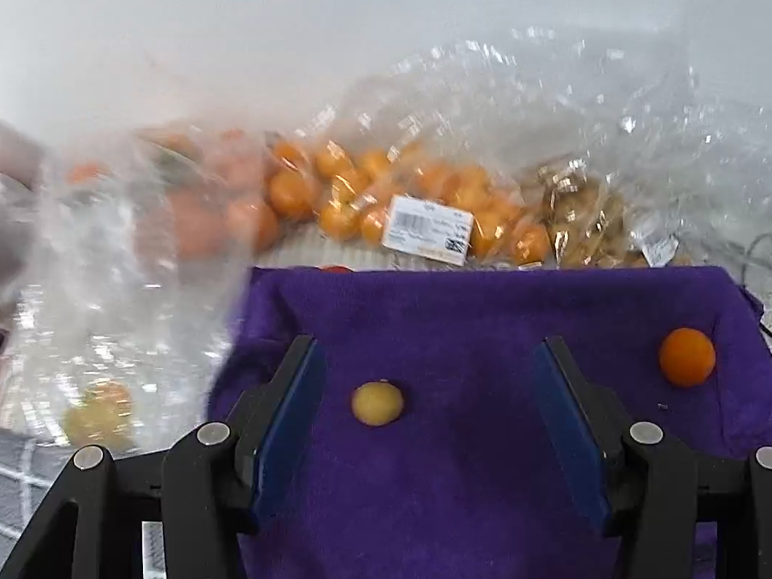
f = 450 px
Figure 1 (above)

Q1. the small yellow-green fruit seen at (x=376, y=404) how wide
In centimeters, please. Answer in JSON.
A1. {"answer_cm": 3.0}

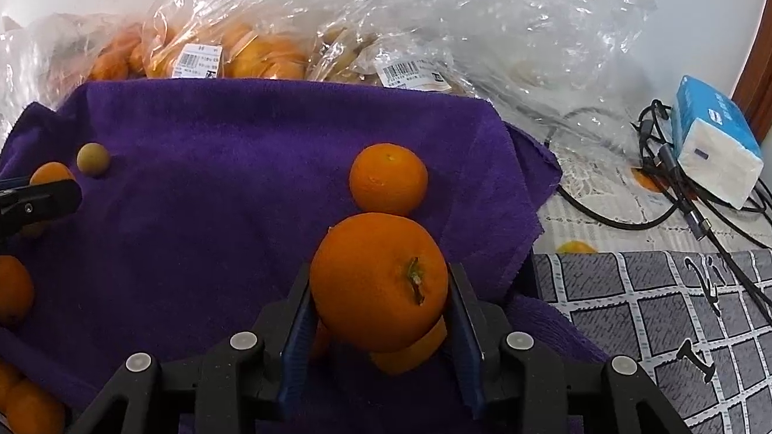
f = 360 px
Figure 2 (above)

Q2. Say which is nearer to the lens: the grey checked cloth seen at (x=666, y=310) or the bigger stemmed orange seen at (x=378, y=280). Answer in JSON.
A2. {"answer": "bigger stemmed orange"}

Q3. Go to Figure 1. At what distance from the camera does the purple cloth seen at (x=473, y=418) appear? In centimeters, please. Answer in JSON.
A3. {"answer_cm": 23.4}

